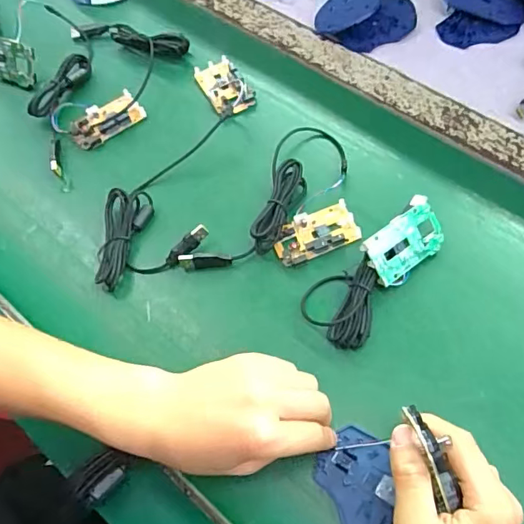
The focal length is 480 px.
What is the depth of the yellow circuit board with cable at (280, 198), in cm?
46.3
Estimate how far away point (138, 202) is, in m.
0.480
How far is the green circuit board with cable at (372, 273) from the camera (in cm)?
41.4
